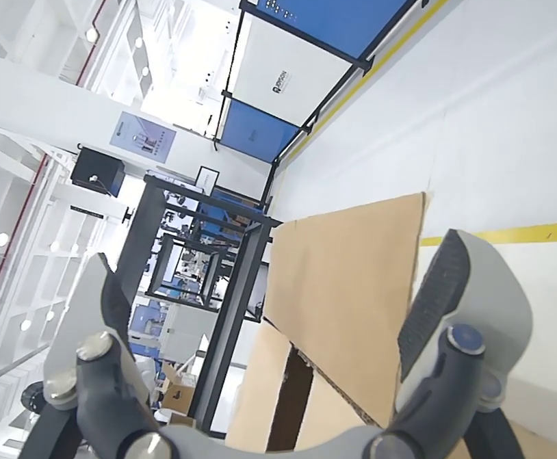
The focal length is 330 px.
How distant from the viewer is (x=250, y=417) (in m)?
0.38

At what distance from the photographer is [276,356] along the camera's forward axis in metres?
0.35

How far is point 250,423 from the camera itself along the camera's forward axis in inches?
14.70

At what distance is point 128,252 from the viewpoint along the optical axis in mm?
878

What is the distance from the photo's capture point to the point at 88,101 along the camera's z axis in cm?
359.5

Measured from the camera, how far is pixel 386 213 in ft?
0.62

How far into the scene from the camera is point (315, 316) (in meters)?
0.26
